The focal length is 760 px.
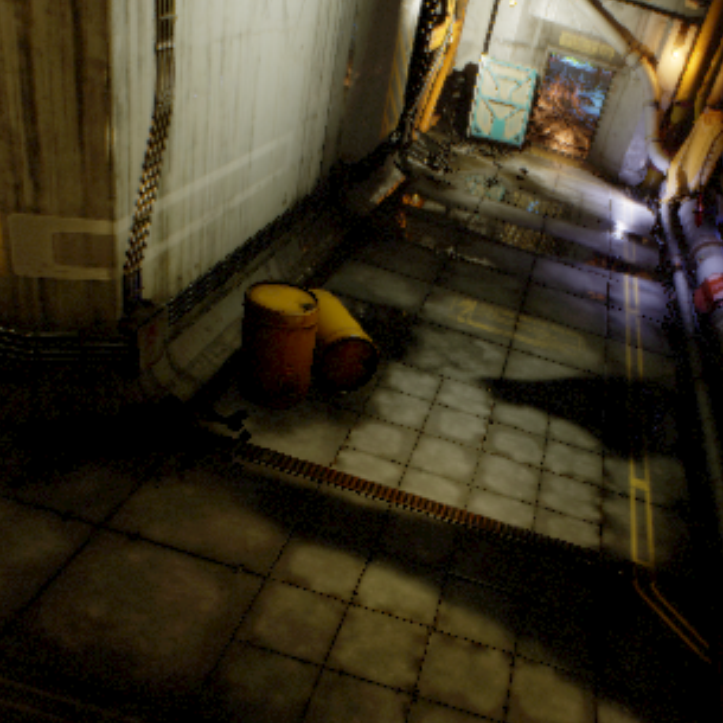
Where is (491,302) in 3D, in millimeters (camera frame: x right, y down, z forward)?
(2225, -899, 12839)

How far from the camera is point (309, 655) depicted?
19.0 ft

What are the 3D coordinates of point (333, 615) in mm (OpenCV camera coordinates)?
(-232, 2163, 6211)

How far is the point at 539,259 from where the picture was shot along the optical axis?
49.8ft

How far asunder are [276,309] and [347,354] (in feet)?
3.81

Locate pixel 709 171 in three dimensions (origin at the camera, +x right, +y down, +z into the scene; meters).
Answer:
(7.89, -4.14, 17.30)

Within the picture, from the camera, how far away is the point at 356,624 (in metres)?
6.15

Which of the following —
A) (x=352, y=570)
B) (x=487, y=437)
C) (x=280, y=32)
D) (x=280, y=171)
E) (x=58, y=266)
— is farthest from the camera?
(x=280, y=171)

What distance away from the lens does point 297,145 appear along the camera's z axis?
450 inches

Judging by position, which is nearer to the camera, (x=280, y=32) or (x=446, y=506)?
(x=446, y=506)

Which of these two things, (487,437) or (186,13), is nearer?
(186,13)

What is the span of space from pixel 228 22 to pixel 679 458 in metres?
7.11

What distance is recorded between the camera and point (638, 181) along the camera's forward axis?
73.3 ft

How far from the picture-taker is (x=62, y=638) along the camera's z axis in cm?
562

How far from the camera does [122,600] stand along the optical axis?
19.8 ft

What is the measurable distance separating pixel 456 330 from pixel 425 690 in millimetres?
6751

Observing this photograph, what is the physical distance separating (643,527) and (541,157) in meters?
16.7

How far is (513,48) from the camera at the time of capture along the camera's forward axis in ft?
72.4

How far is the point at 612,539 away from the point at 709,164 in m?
13.1

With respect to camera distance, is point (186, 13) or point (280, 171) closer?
point (186, 13)

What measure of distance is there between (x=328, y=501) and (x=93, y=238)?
123 inches

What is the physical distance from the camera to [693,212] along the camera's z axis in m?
17.8

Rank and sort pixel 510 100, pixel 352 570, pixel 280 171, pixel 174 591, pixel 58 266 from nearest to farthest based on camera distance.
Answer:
pixel 174 591 < pixel 352 570 < pixel 58 266 < pixel 280 171 < pixel 510 100
